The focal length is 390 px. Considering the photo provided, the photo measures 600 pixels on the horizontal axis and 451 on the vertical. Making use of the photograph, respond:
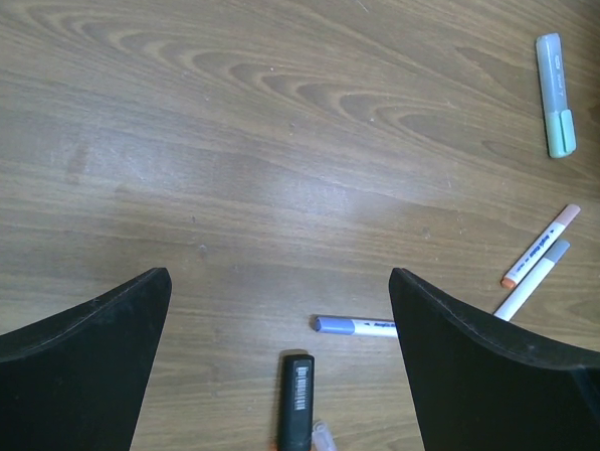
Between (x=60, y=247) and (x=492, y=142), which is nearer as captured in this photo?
(x=60, y=247)

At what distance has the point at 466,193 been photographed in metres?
0.36

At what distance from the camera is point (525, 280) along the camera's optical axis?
39.6 cm

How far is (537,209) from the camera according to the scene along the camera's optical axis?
40.2 cm

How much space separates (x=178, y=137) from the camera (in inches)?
10.40

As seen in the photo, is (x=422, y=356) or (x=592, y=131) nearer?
(x=422, y=356)

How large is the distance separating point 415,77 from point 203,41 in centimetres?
17.7

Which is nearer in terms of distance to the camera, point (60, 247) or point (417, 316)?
point (417, 316)

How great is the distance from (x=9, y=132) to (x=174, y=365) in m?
0.18

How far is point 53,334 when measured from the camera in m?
0.08

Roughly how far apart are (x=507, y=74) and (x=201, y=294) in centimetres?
34.2

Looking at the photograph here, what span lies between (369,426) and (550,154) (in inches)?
12.53

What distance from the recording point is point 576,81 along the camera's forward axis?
0.41 m

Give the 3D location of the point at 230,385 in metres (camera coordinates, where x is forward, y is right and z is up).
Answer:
(0.290, -0.052, -0.118)

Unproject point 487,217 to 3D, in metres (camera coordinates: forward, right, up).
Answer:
(0.376, 0.179, 0.007)

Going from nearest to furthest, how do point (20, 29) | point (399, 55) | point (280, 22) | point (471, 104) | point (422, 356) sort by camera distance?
1. point (422, 356)
2. point (20, 29)
3. point (280, 22)
4. point (399, 55)
5. point (471, 104)

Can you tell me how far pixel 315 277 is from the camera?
0.31 meters

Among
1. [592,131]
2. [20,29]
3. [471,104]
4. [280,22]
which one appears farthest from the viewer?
[592,131]

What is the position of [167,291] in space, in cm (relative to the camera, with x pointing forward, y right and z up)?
(14.8, -5.0, -2.5)

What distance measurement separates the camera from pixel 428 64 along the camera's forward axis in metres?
0.34

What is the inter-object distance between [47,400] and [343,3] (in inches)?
12.54

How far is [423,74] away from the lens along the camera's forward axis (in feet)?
1.11

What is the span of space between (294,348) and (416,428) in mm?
153
